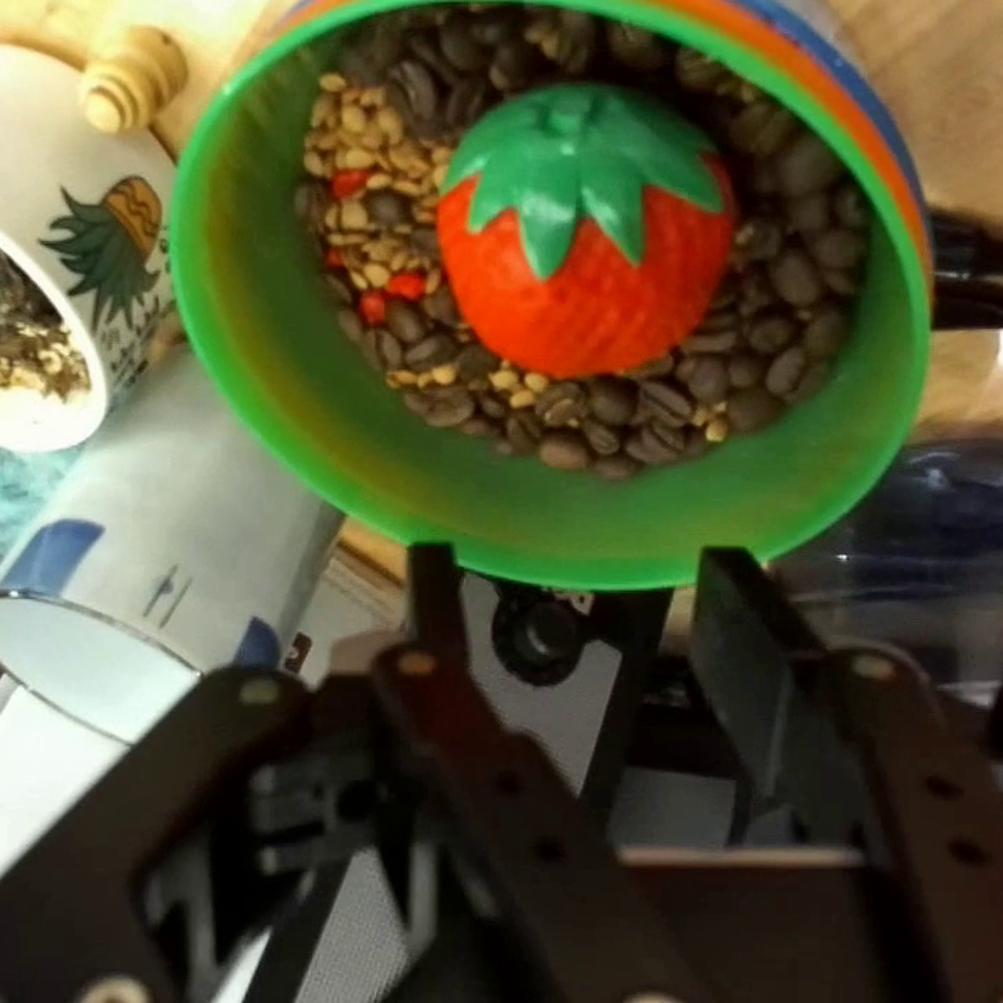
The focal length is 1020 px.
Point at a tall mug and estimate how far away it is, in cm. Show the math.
Pixel: (152, 587)
Edges: (63, 484), (282, 656)
Size in pixels = sqrt((282 - 63)^2 + (656 - 484)^2) = 278 px
Real size: about 6.7 cm
Depth = focal length * real size / size in pixels = 1020 * 6.7 / 278 = 24.6 cm
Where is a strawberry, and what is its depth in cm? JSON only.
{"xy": [537, 176], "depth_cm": 14.7}
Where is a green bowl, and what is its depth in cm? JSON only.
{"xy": [573, 527], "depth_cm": 19.9}
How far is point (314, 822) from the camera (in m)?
0.116
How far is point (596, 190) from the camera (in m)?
0.145
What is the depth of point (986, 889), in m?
0.081
